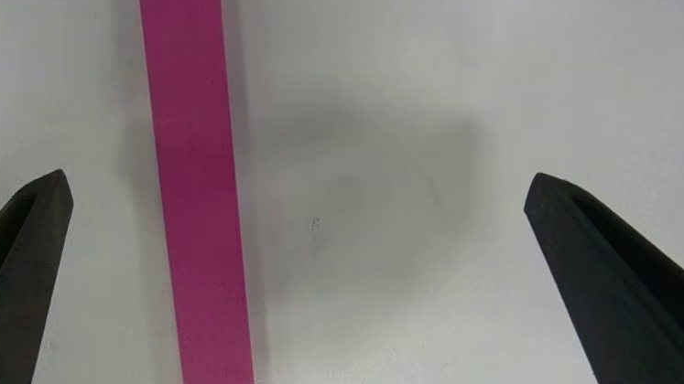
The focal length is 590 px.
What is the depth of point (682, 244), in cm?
16.5
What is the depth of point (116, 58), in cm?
13.8
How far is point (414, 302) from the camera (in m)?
0.159
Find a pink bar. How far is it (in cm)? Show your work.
Location: (194, 170)
Edges: (158, 169), (234, 163)
Span in the image = √((234 − 158)² + (169 − 163)²) = 76 px
True span ≈ 1.8 cm
Distance = focal length × true span / span in the image = 590 × 1.8 / 76 = 14.0 cm
